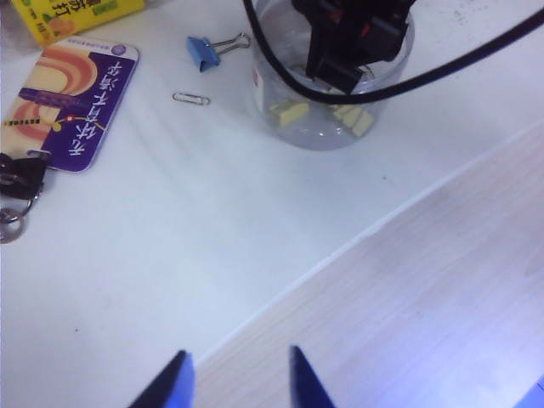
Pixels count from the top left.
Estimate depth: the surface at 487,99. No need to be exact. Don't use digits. Thirty centimetres
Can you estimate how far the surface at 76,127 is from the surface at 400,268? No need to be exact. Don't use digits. Twenty-six centimetres
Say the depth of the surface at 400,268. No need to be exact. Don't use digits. Thirty-one centimetres
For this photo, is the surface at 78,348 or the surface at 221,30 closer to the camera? The surface at 78,348
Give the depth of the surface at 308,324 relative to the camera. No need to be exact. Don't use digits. Twenty-nine centimetres
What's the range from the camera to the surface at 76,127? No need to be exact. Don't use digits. Twenty-seven centimetres
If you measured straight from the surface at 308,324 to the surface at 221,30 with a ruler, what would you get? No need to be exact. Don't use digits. Twenty-four centimetres
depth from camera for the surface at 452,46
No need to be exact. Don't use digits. Thirty-two centimetres
